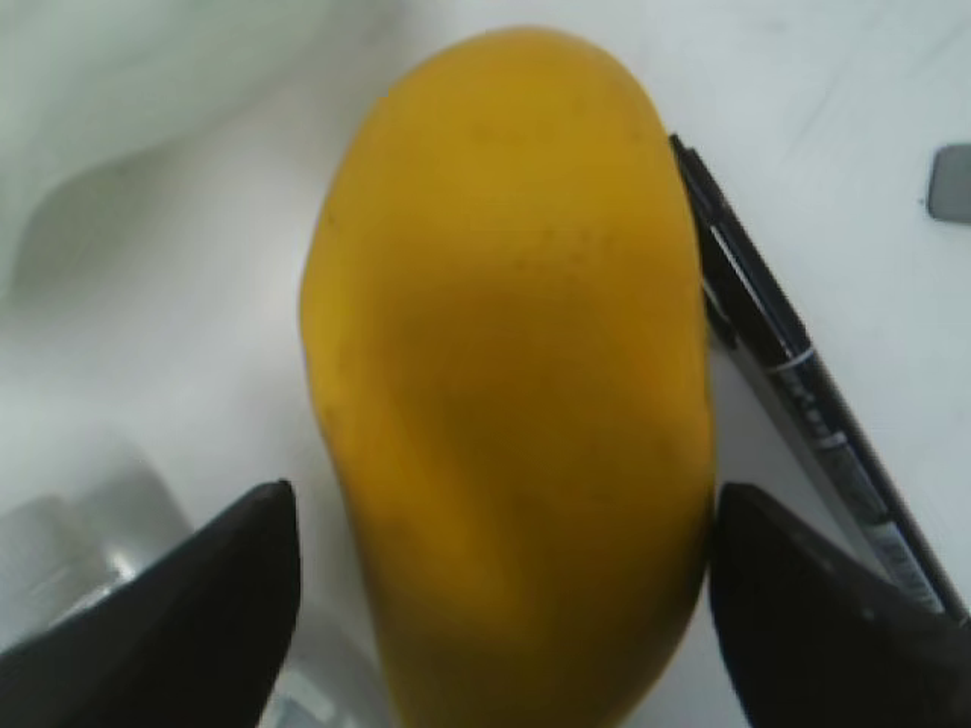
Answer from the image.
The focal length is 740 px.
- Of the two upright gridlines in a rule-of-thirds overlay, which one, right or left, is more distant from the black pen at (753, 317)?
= left
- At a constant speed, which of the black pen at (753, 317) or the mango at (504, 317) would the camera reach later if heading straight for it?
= the black pen
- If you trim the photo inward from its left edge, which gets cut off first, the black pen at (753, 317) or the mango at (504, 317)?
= the mango
